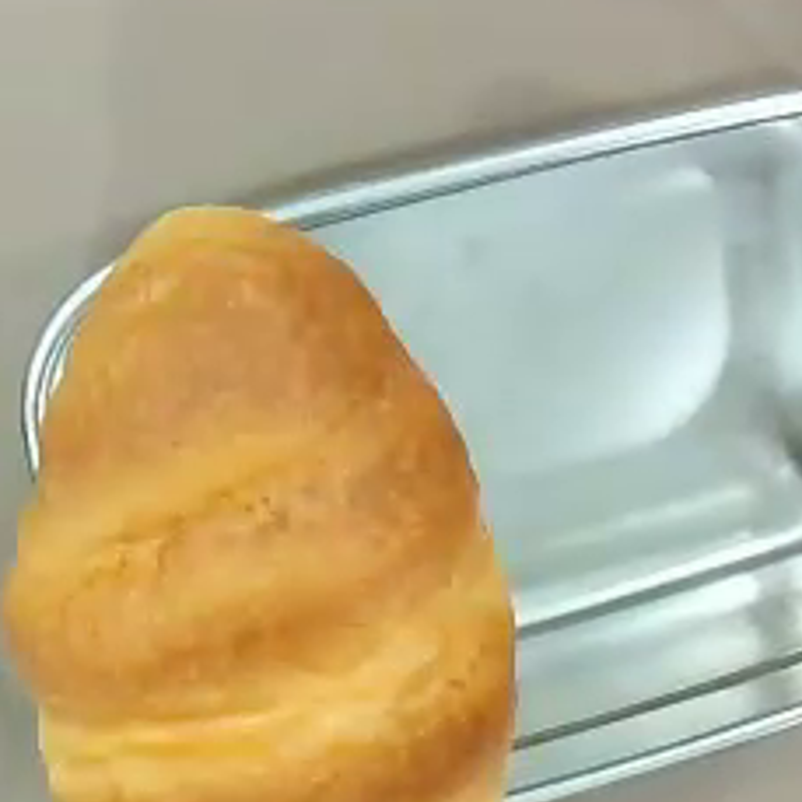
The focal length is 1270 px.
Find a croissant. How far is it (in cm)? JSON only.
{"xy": [257, 597], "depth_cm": 10.3}
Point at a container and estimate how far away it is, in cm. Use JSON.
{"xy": [716, 334], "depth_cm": 26.7}
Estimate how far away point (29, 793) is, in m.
0.298
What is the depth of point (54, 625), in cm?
11.0
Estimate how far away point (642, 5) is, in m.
0.239
